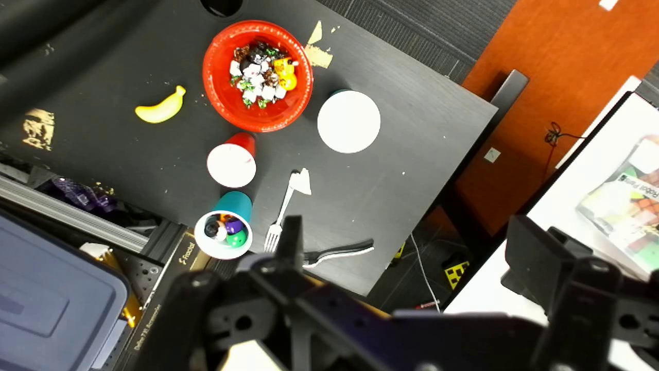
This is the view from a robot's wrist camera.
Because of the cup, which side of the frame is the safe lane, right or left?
right

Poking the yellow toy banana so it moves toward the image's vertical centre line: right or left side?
left

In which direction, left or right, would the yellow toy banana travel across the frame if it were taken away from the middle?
left

